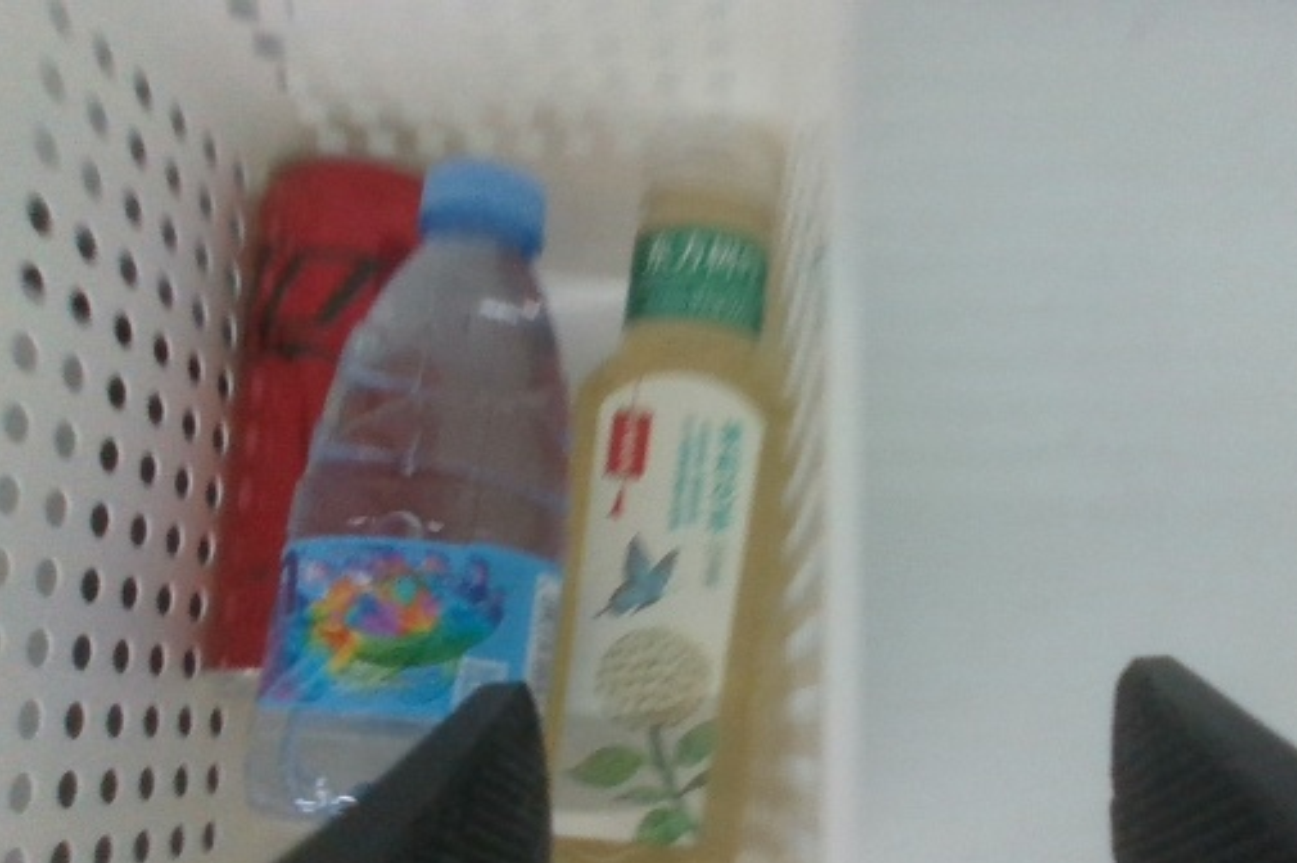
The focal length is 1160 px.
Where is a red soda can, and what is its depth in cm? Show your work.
Pixel: (304, 360)
Edge pixels: (216, 558), (362, 161)
Span in pixels = sqrt((362 - 216)^2 + (558 - 161)^2) = 423 px
Real span: about 12.0 cm
Distance = focal length * real span / span in pixels = 1160 * 12.0 / 423 = 32.9 cm
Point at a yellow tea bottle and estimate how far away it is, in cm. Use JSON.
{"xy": [679, 514], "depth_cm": 30.3}
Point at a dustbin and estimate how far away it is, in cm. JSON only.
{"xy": [86, 514], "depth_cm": 26.6}
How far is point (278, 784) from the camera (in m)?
0.250
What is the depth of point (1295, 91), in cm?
42.6
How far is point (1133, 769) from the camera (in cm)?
11.2
